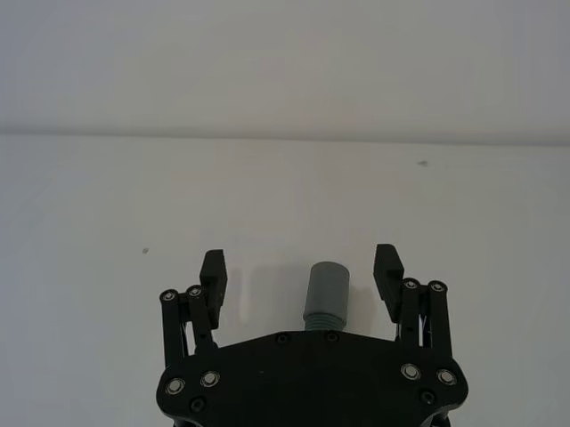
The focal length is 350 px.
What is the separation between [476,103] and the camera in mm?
338

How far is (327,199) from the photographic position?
1.074 feet

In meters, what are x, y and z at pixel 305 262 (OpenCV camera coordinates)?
(0.016, 0.041, 0.287)

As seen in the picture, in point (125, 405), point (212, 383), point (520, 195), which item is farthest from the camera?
point (520, 195)

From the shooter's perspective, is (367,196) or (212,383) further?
(367,196)

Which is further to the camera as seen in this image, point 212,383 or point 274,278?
point 274,278

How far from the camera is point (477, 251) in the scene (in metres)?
0.28

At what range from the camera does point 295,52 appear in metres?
0.32

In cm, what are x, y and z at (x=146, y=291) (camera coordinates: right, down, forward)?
(-11.0, 6.1, 27.4)

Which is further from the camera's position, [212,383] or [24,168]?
[24,168]

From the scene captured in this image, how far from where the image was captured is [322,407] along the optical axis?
0.10 m

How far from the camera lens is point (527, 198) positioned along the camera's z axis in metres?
0.31

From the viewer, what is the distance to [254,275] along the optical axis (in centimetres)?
28.2

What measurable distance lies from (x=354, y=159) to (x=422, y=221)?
3.74 inches

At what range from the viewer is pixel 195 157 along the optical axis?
373mm

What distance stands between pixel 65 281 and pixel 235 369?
24.7cm

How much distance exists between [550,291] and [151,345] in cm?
29.3

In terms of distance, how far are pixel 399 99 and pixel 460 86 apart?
0.06 meters

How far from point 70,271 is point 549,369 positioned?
36.2 cm

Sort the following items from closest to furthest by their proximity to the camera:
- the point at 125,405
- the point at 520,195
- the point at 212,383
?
the point at 212,383 < the point at 125,405 < the point at 520,195

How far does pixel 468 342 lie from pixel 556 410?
0.06 metres

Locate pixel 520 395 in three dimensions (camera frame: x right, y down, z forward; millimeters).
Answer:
(145, 113, 214)

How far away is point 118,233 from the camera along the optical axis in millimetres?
315
